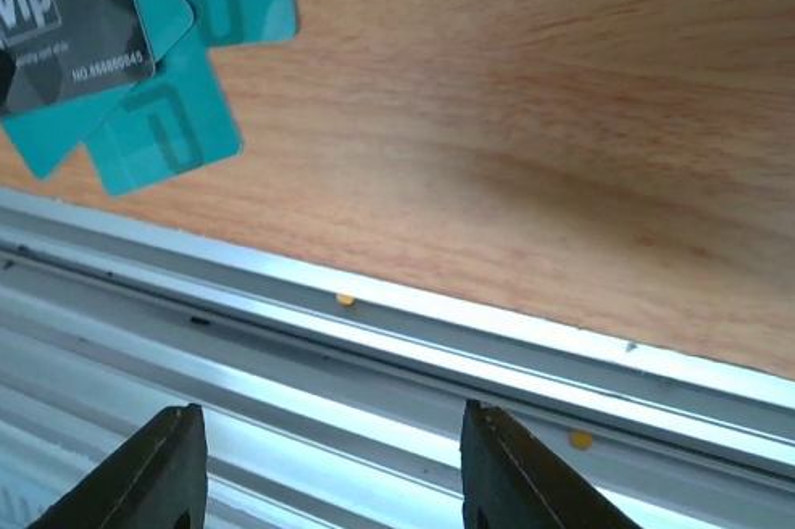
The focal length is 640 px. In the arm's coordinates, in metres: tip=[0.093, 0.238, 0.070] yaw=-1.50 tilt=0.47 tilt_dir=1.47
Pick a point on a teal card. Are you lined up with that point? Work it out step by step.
Teal card: at (170, 128)
Spot straight below the gripper: (455, 272)
Error right in the image ≈ -0.079 m
Error up in the image ≈ 0.027 m
Image right, in the arm's axes = (cos(yaw), sin(yaw)) = (cos(-1.50), sin(-1.50)) = (0.071, -0.997)
Image up, in the arm's axes = (-sin(yaw), cos(yaw)) = (0.997, 0.071)
Move = error right × image right + error up × image up = -0.079 × (0.071, -0.997) + 0.027 × (0.997, 0.071) = (0.021, 0.081) m
Goal = tip + move = (0.093, 0.238) + (0.021, 0.081) = (0.114, 0.319) m
Length of the move = √(0.021² + 0.081²) = 0.084 m
Lined up (within 0.02 m)? 0.084 ≥ 0.02, so no
